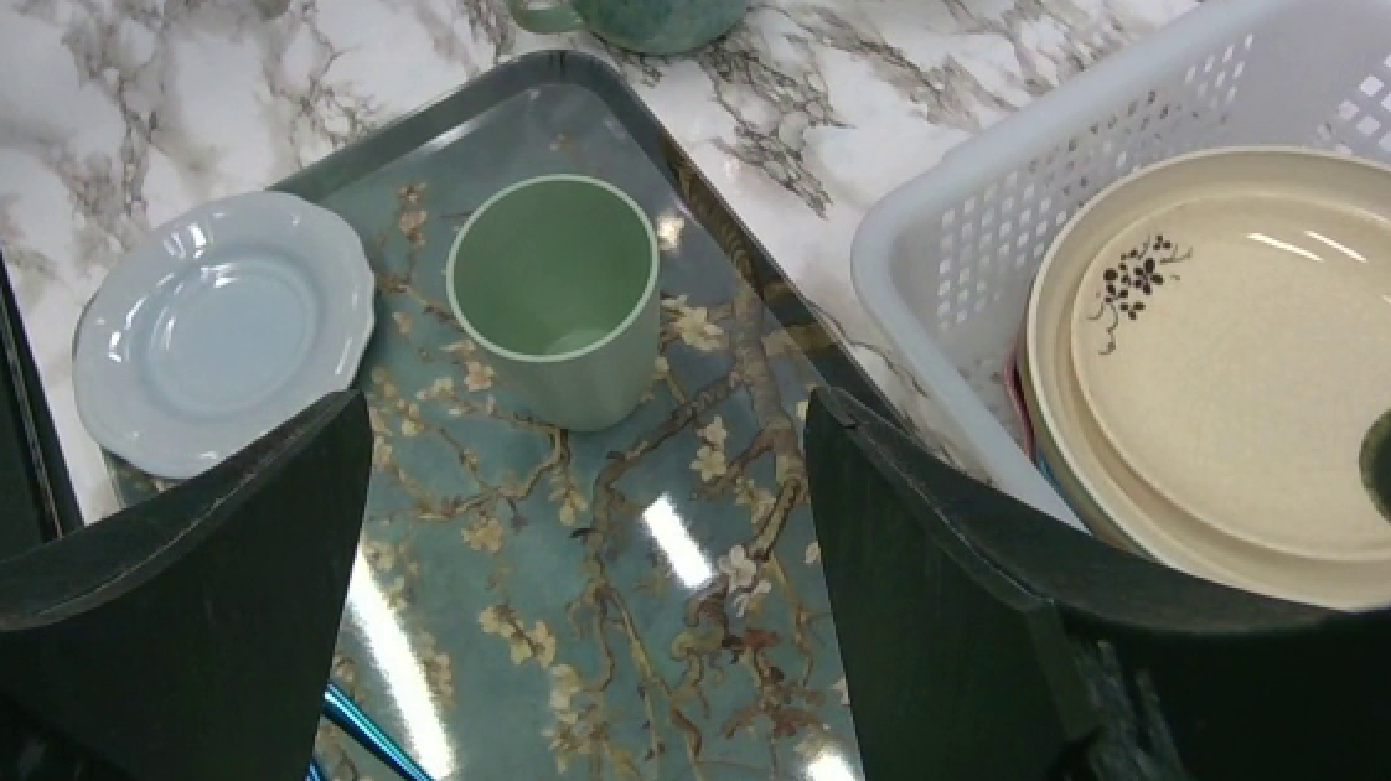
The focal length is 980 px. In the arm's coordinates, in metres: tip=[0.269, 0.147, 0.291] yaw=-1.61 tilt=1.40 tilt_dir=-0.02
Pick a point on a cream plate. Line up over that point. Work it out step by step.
Cream plate: at (1243, 316)
Where the gripper would land: (665, 677)
Gap right in the image ≈ 0.236 m
Gap up in the image ≈ 0.122 m
Image right, in the arm's axes = (cos(yaw), sin(yaw)) = (cos(-1.61), sin(-1.61)) = (-0.039, -0.999)
Image up, in the arm's axes = (-sin(yaw), cos(yaw)) = (0.999, -0.039)
Move = gap right × image right + gap up × image up = 0.236 × (-0.039, -0.999) + 0.122 × (0.999, -0.039) = (0.113, -0.241) m
New position = tip + move = (0.269, 0.147) + (0.113, -0.241) = (0.382, -0.094) m
Length of the move = √(0.113² + (-0.241)²) = 0.266 m
Already lined up (within 0.02 m)? 0.266 ≥ 0.02, so no
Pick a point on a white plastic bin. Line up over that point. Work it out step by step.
White plastic bin: at (1298, 63)
Where the gripper would land: (665, 677)
Gap right in the image ≈ 0.280 m
Gap up in the image ≈ 0.227 m
Image right, in the arm's axes = (cos(yaw), sin(yaw)) = (cos(-1.61), sin(-1.61)) = (-0.039, -0.999)
Image up, in the arm's axes = (-sin(yaw), cos(yaw)) = (0.999, -0.039)
Move = gap right × image right + gap up × image up = 0.280 × (-0.039, -0.999) + 0.227 × (0.999, -0.039) = (0.216, -0.289) m
New position = tip + move = (0.269, 0.147) + (0.216, -0.289) = (0.485, -0.142) m
Length of the move = √(0.216² + (-0.289)²) = 0.361 m
Already lined up (within 0.02 m)? 0.361 ≥ 0.02, so no
